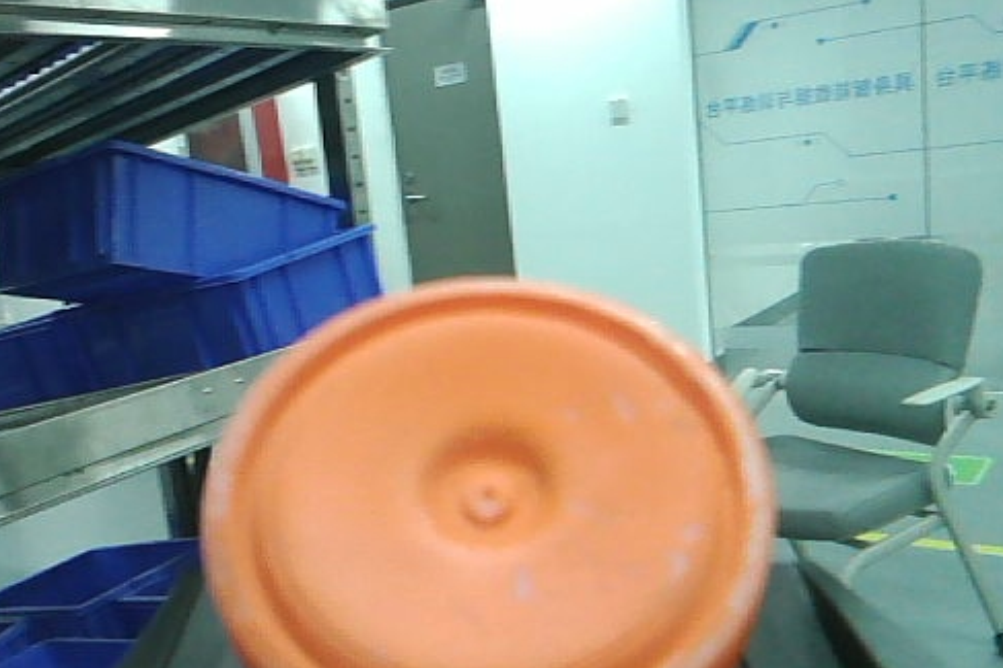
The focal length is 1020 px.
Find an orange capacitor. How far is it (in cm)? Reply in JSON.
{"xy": [489, 510], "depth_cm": 8.0}
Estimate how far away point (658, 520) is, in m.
0.078
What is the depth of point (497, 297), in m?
0.087
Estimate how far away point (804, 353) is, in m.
2.470
